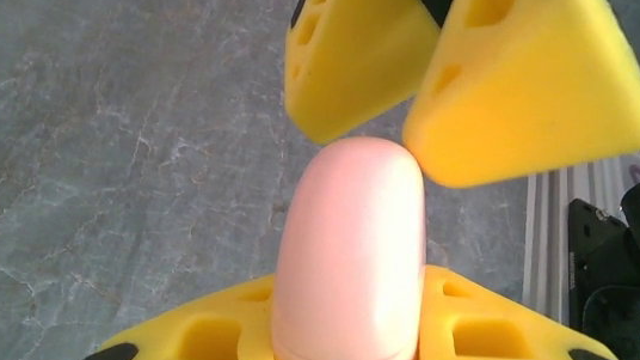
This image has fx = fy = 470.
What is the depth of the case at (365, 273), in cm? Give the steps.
Physical size ≈ 2.0 cm
Edges: (277, 267), (422, 278)
Size in the image = √((422 - 277)² + (278 - 267)²) = 145 px
Distance from the camera = focal length · physical size / size in the image = 470 · 2.0 / 145 = 6.5 cm
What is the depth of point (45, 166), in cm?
35.0
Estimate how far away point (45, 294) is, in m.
0.295
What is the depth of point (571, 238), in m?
0.494
